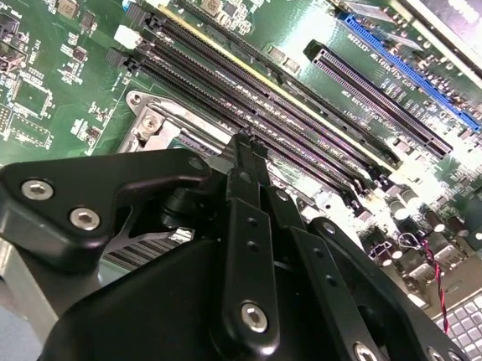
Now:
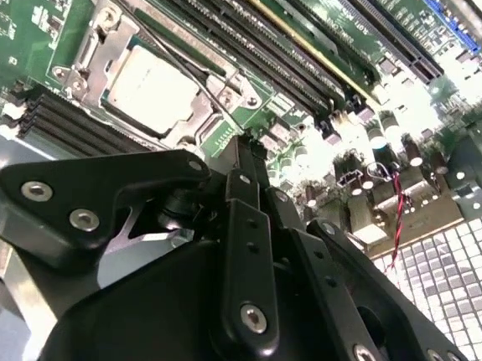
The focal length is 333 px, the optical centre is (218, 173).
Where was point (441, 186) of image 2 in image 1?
[464, 248]
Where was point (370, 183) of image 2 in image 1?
[399, 253]
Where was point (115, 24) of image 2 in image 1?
[156, 130]
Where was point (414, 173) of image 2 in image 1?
[436, 238]
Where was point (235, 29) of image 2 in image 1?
[267, 126]
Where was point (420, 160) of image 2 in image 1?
[443, 226]
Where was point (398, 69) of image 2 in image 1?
[411, 148]
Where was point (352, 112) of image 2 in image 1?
[377, 189]
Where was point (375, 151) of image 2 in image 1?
[399, 221]
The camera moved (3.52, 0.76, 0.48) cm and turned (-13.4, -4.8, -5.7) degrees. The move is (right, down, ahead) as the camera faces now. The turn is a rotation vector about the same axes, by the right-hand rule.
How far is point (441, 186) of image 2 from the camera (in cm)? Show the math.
Same point in image 1: (464, 248)
Lens distortion: small
With the camera's turn undone = (464, 248) rotated by (13.4, 4.8, 5.7) degrees = (495, 197)
Parallax in x = 495 - 441 = 54 px
Pixels from centre = 495 - 218 = 277 px
Depth = (focal length · move right - pixels from centre · move ahead) / parallax = (333 · 3.52 - 277 · 0.48) / 54 = (1172.16 - 132.96) / 54 = 1039.2 / 54 = 19.2 cm
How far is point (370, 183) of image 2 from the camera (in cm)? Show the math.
Same point in image 1: (399, 253)
Lens distortion: small
With the camera's turn undone = (399, 253) rotated by (13.4, 4.8, 5.7) degrees = (424, 195)
Parallax in x = 424 - 370 = 54 px
Pixels from centre = 424 - 218 = 206 px
Depth = (focal length · move right - pixels from centre · move ahead) / parallax = (333 · 3.52 - 206 · 0.48) / 54 = (1172.16 - 98.88) / 54 = 1073.28 / 54 = 19.9 cm
